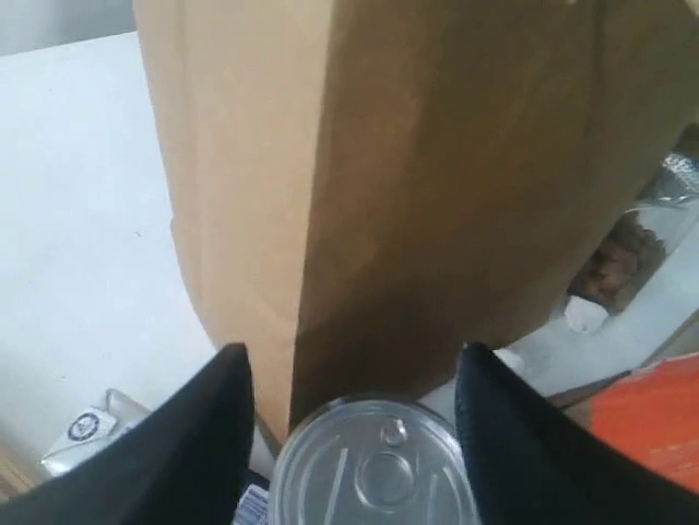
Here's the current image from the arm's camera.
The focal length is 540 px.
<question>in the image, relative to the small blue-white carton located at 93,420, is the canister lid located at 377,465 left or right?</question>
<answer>Right.</answer>
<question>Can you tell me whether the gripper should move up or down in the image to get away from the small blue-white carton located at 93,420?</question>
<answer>Up.</answer>
